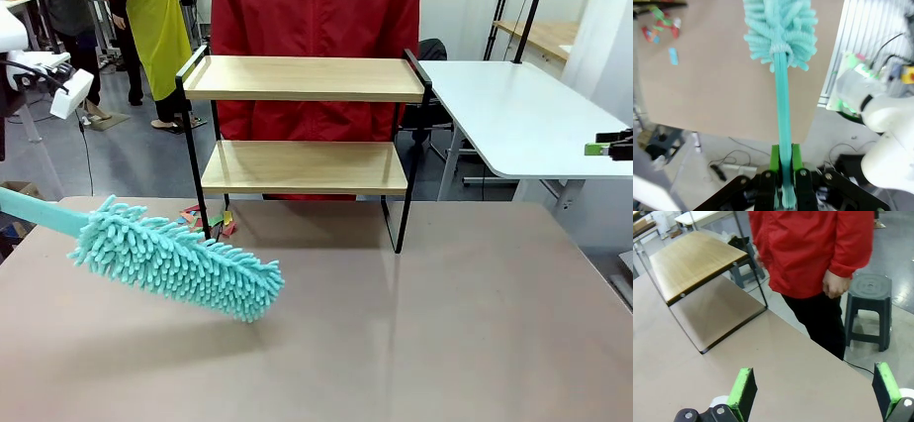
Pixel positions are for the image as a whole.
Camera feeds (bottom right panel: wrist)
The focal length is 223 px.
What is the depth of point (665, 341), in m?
0.54
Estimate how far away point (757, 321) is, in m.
0.54
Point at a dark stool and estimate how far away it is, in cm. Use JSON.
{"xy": [870, 291], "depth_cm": 127.4}
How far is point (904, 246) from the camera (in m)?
2.49
